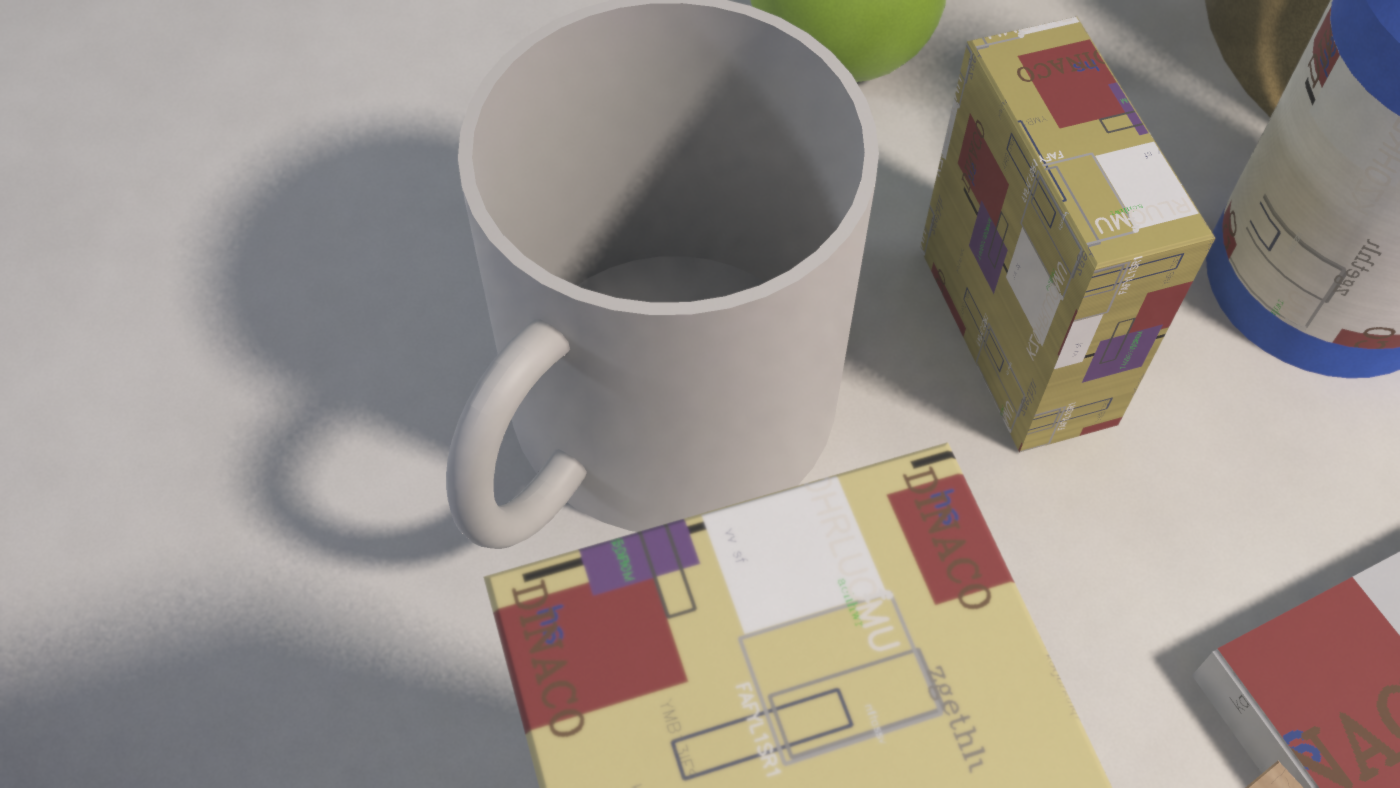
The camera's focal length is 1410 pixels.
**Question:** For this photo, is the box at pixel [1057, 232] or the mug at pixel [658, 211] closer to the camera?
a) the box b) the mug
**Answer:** a

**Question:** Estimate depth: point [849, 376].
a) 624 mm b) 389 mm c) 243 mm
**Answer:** b

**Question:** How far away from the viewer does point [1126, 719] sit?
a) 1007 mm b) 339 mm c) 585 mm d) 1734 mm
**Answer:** b

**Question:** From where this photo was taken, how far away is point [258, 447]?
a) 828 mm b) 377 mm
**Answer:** b

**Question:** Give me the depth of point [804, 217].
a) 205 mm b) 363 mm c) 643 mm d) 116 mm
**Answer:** b

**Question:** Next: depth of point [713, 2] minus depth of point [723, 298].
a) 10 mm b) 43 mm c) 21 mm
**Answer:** b

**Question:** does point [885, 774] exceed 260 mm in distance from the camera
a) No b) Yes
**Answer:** a

